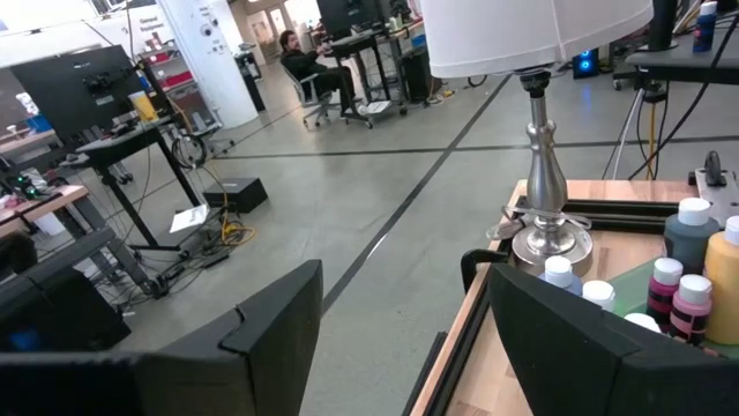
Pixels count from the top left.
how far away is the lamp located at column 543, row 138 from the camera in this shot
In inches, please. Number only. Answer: 20.9
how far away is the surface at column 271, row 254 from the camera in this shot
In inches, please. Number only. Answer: 100.7
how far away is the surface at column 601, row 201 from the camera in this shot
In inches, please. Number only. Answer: 28.1
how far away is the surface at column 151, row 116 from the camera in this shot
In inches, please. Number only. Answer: 98.7
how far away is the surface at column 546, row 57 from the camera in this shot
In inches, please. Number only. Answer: 14.7
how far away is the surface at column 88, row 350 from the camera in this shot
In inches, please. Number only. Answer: 82.1
